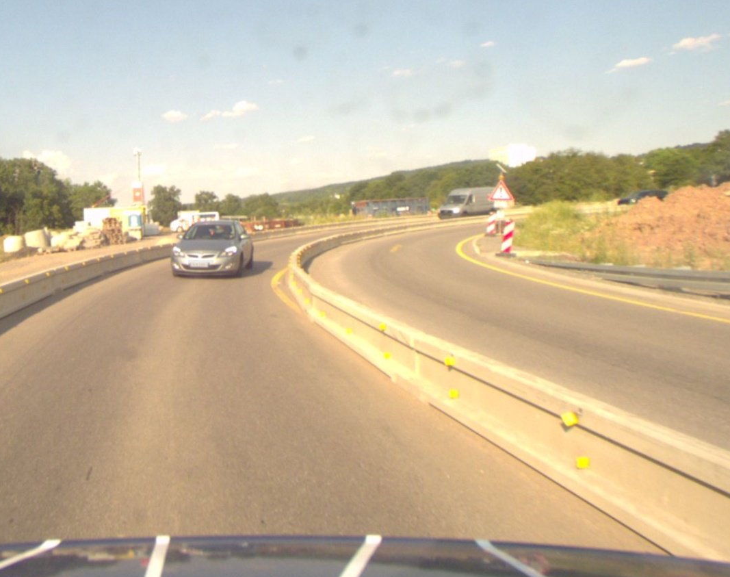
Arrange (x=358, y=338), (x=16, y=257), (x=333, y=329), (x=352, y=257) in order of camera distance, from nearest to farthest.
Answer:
(x=358, y=338)
(x=333, y=329)
(x=352, y=257)
(x=16, y=257)

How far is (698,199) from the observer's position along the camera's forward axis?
34.8 meters

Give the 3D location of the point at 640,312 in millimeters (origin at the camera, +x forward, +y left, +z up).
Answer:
(12137, -4090, -307)

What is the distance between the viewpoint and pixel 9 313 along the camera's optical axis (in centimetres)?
885

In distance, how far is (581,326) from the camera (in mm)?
10629

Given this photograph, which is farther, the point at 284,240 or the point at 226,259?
the point at 284,240

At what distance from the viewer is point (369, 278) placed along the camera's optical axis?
17.0 metres

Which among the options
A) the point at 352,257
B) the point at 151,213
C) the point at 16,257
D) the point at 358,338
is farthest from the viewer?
the point at 151,213

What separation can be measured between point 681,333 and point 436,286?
5823mm

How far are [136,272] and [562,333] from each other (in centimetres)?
1164

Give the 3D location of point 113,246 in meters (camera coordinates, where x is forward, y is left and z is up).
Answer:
(32.80, 14.13, 2.24)

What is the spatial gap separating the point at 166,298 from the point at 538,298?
23.5ft

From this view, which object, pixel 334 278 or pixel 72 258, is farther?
pixel 72 258

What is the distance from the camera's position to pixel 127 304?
1107cm

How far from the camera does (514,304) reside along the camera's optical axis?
12.7m

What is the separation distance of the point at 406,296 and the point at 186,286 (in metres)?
4.91

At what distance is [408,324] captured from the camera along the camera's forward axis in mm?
10195

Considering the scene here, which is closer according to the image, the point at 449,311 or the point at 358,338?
the point at 358,338

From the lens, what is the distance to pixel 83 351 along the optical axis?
724 centimetres

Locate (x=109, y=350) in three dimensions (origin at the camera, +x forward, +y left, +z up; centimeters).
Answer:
(737, 319, -83)

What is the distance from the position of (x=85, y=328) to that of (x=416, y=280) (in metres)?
9.49

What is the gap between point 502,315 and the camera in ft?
37.2

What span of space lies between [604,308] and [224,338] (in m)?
7.00
